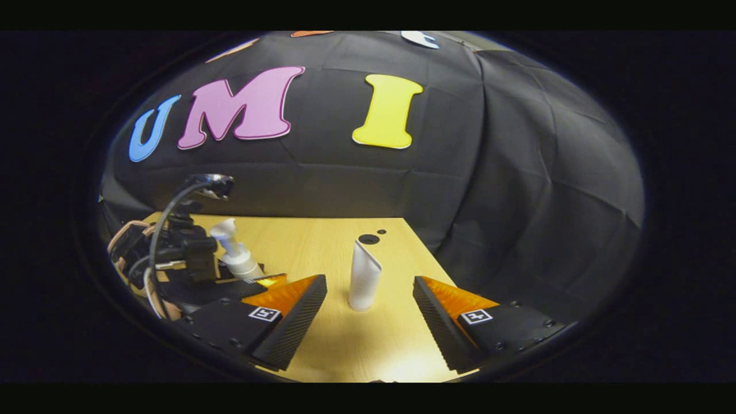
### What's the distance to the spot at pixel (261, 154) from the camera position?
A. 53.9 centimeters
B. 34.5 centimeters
B.

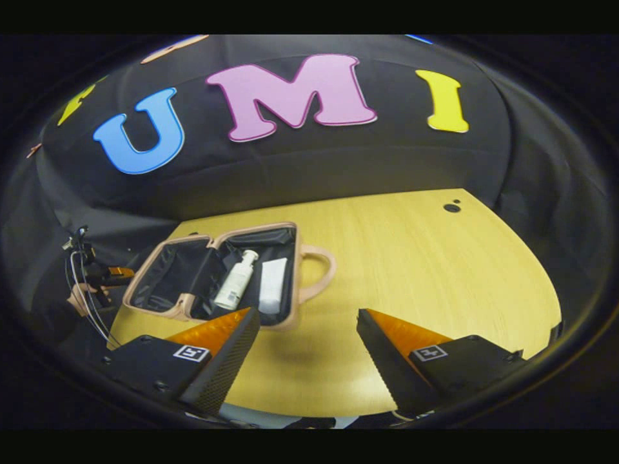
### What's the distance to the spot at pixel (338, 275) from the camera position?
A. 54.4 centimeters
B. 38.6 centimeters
B.

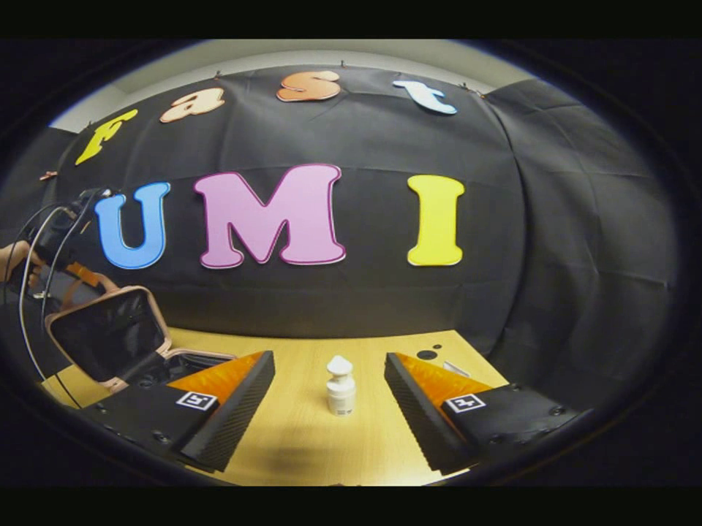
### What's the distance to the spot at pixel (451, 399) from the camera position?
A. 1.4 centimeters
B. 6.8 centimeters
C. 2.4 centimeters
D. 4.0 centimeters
B.

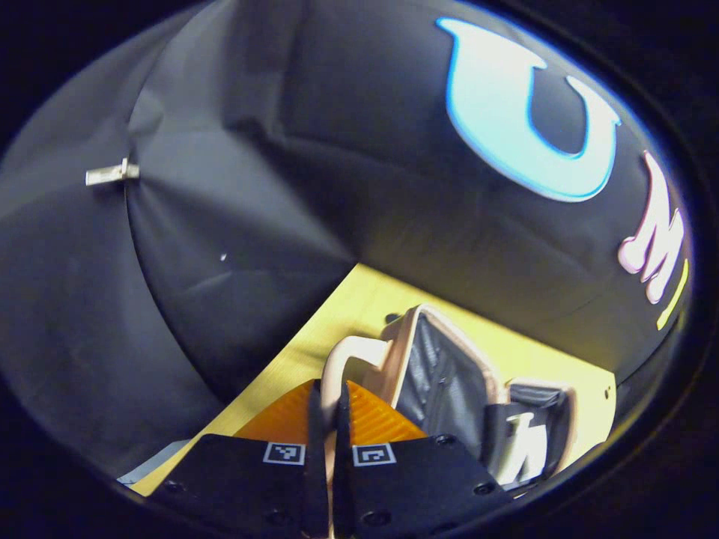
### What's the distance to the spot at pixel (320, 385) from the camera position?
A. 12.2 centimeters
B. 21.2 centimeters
A.

